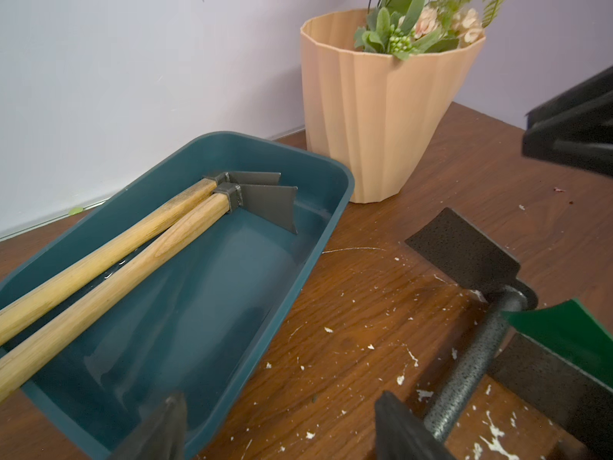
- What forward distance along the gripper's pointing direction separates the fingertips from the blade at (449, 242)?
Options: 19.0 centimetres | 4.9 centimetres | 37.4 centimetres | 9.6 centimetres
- 19.0 centimetres
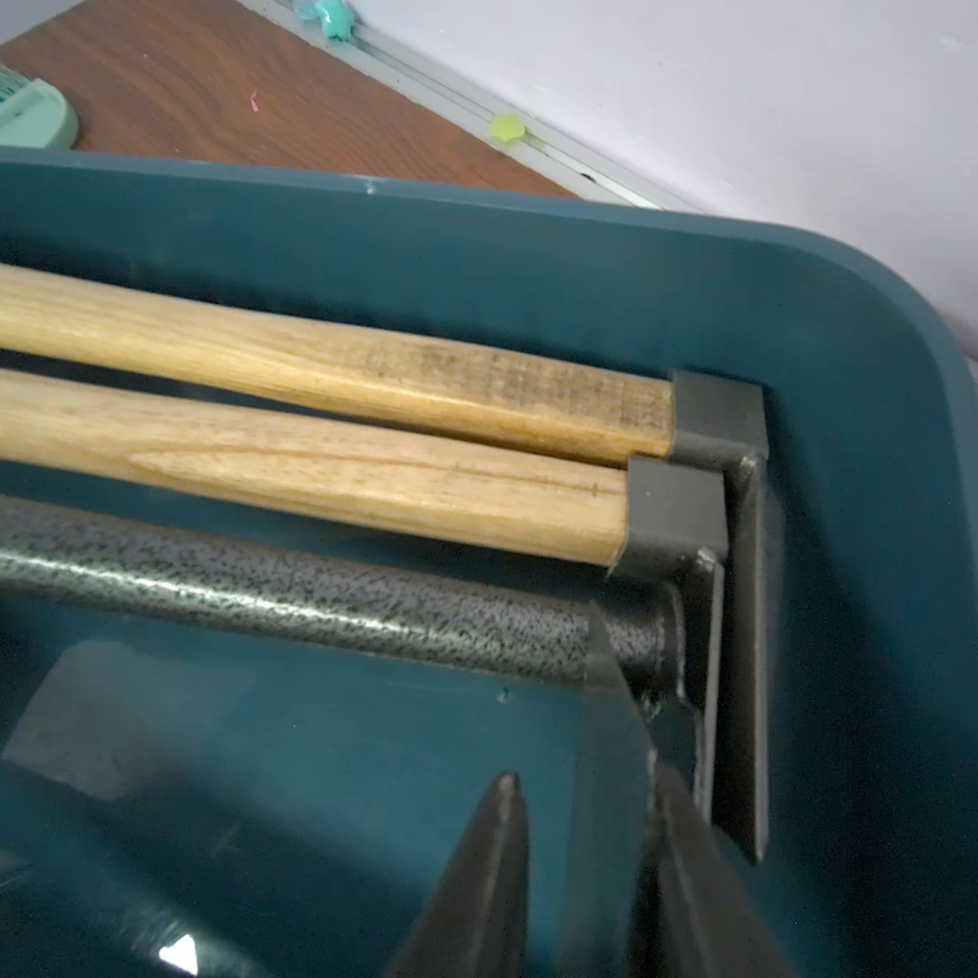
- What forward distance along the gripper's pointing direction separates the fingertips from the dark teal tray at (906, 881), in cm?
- 0.9 centimetres.
